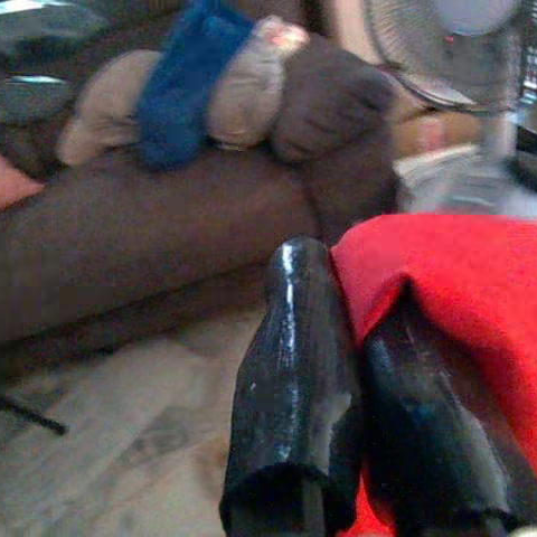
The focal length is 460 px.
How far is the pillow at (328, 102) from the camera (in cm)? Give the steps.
Actual span ≈ 23.2 cm
Endpoints: (297, 161), (354, 56)
Span in pixels = √((354 − 297)² + (161 − 56)²) = 119 px
Depth = focal length × actual span / span in pixels = 460 × 23.2 / 119 = 89.7 cm
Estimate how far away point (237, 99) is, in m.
0.915
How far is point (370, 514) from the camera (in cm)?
6.1
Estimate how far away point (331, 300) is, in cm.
6.7
